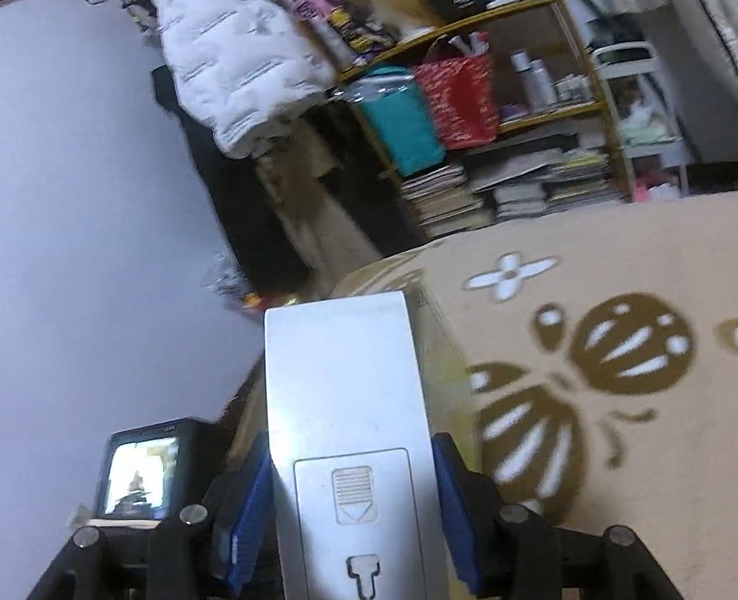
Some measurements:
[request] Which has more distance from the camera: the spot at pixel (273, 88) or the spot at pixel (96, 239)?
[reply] the spot at pixel (96, 239)
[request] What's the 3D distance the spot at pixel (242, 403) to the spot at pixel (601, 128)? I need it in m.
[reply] 1.462 m
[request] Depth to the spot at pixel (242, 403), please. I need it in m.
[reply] 1.228 m
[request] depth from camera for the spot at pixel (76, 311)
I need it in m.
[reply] 0.819 m
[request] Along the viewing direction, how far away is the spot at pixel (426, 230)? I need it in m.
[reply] 1.199 m
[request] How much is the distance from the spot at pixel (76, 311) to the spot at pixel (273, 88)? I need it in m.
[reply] 0.781 m
